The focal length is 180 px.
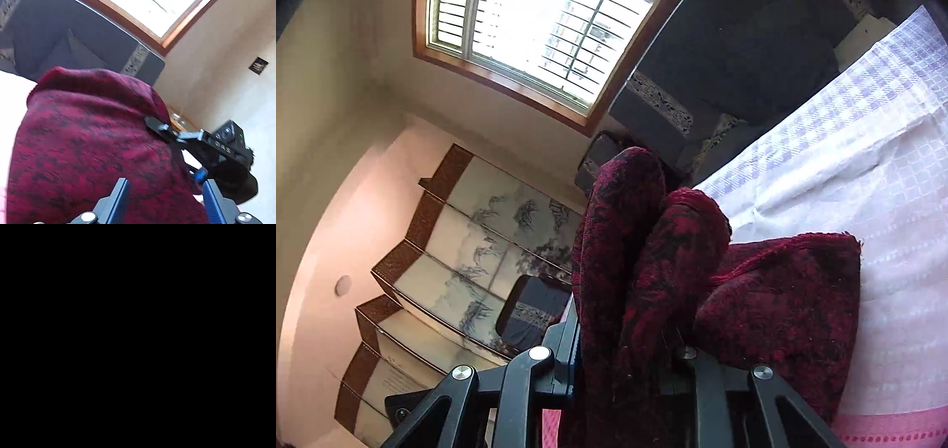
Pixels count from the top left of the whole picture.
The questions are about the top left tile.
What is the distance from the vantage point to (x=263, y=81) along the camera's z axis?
4.752ft

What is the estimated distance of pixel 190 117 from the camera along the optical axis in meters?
1.925

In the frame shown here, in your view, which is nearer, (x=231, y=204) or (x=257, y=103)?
(x=231, y=204)

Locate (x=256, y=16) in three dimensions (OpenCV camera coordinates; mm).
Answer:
(1348, -1234, 1596)

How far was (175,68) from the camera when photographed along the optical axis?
1717 millimetres

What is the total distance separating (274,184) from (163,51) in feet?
5.072

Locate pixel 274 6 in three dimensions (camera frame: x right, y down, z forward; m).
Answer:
(1.614, -1.449, 1.480)

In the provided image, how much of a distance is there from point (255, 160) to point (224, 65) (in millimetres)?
1097

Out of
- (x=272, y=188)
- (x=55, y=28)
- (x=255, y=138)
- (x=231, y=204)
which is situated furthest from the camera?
(x=255, y=138)

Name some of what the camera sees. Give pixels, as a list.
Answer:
- single dark red garment (95, 159)

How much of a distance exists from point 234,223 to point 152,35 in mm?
1639

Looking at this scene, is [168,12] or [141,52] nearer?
[141,52]

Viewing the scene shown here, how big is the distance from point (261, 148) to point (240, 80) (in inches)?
29.68

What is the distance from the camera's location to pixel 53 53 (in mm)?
955

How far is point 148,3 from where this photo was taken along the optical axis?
1.468 m

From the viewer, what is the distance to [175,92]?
1888mm

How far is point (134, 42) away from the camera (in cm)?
123.5

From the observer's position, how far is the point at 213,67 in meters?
1.857
